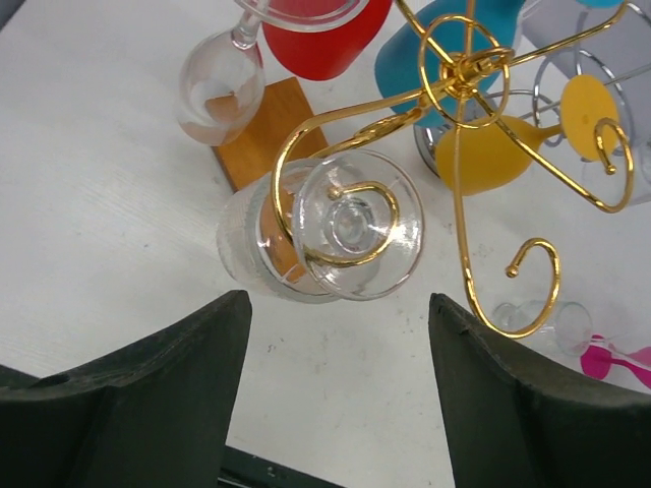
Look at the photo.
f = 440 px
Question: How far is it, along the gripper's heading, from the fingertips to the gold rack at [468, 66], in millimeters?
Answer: 120 mm along the approach axis.

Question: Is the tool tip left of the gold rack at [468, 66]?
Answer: yes

